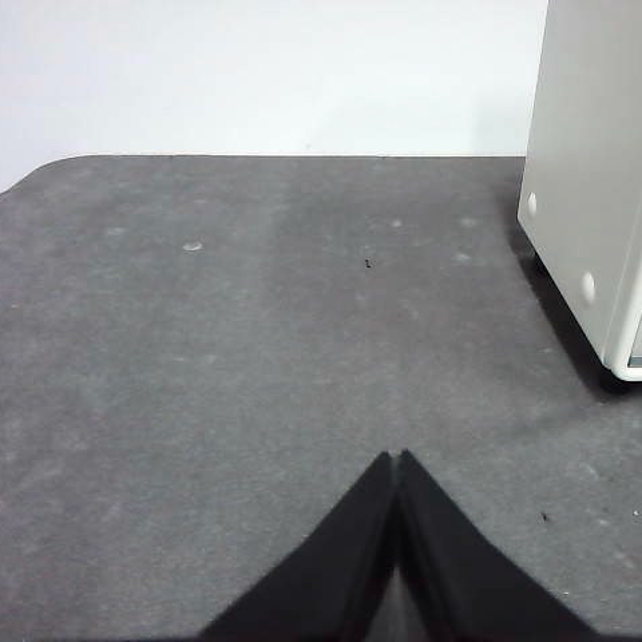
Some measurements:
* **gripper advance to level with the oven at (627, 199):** 18.4 centimetres
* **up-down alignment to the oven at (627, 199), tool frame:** up by 2.4 centimetres
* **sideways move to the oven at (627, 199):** right by 10.8 centimetres
